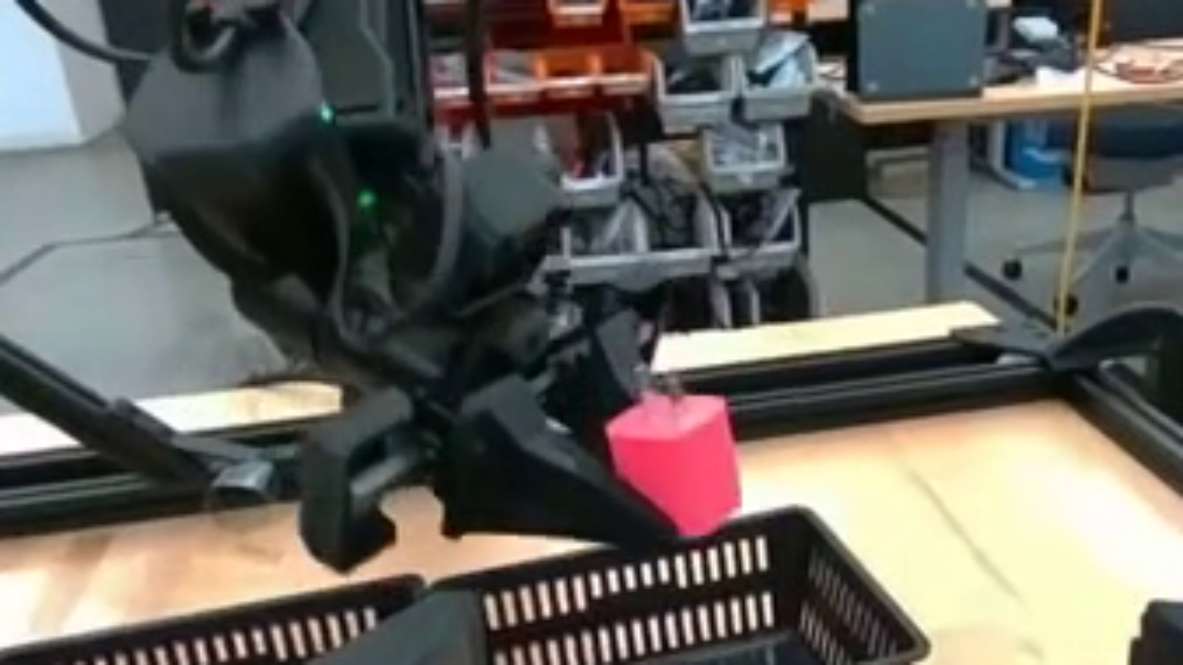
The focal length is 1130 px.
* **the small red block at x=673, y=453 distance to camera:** 0.37 m.
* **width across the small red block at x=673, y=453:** 0.04 m.
